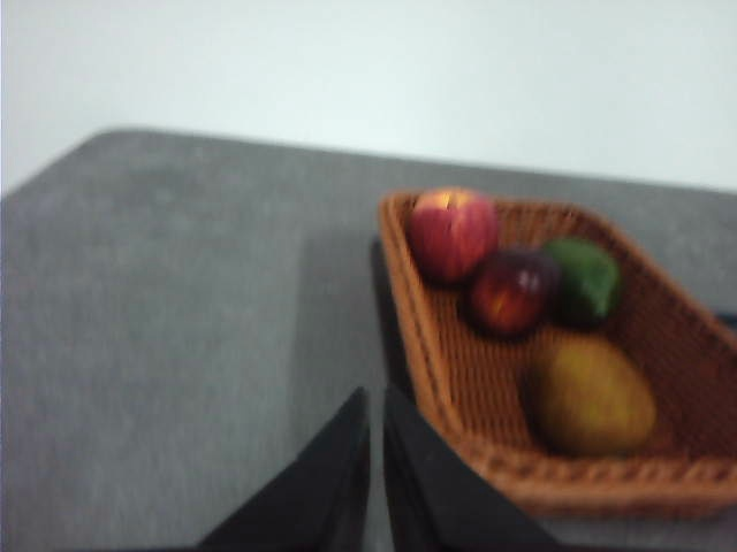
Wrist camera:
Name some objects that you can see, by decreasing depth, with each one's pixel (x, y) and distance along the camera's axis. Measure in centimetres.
red apple: [450, 231]; 36.9 cm
green avocado: [591, 281]; 35.6 cm
red apple: [513, 291]; 33.0 cm
brown tray: [465, 383]; 31.7 cm
yellow fruit: [586, 397]; 25.6 cm

